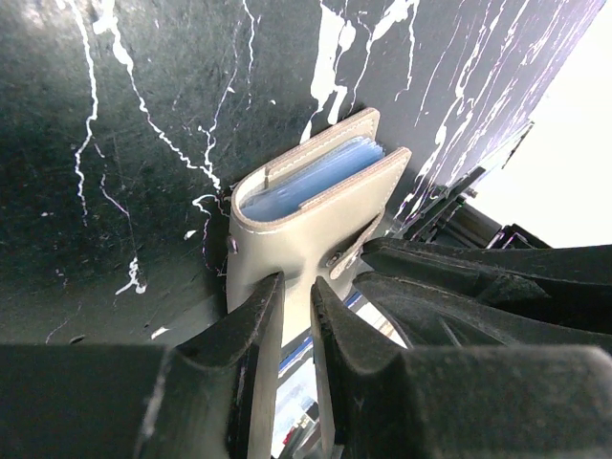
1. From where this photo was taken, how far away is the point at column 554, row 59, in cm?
41 centimeters
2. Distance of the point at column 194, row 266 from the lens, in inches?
5 inches
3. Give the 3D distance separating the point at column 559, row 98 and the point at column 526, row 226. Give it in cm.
22 centimeters
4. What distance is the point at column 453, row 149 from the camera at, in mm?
303 millimeters
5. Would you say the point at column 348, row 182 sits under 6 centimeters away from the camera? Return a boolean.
False
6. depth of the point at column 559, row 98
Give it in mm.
549 millimeters
